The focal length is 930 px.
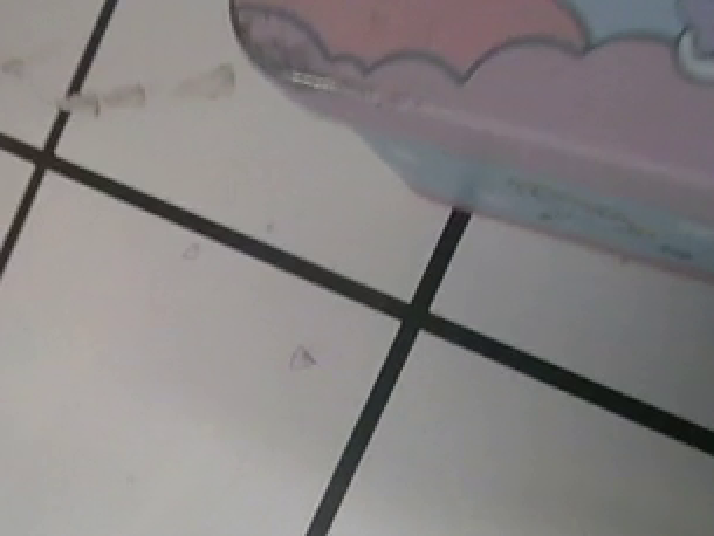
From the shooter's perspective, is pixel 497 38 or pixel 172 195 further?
pixel 172 195

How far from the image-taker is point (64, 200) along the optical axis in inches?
8.42

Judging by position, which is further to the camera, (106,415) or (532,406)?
(106,415)

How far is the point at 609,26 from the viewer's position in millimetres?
106

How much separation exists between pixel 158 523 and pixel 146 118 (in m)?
0.091

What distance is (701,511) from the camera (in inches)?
6.44

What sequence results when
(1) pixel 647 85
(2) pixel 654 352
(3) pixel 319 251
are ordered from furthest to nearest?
(3) pixel 319 251 → (2) pixel 654 352 → (1) pixel 647 85

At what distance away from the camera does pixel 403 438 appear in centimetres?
18.0

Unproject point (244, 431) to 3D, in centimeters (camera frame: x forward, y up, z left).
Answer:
(19.0, -3.4, 2.3)

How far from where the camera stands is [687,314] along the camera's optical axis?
0.170m

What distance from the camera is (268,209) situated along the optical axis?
0.197 metres

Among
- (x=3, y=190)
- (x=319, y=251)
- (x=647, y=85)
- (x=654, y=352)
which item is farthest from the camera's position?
(x=3, y=190)

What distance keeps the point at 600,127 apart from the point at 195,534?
0.410ft

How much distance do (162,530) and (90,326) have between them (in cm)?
4.9

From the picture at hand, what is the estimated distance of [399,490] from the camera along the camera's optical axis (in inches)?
7.03

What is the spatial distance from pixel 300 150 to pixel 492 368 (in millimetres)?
61

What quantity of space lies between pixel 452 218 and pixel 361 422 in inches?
1.71

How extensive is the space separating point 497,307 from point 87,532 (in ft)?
0.330

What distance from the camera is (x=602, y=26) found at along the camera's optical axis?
0.349ft

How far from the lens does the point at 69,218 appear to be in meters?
0.212

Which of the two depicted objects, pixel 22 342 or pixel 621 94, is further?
pixel 22 342

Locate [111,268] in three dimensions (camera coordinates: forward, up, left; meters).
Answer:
(0.206, 0.000, 0.056)

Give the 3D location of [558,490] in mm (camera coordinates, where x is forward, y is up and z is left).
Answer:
(171, -40, -36)
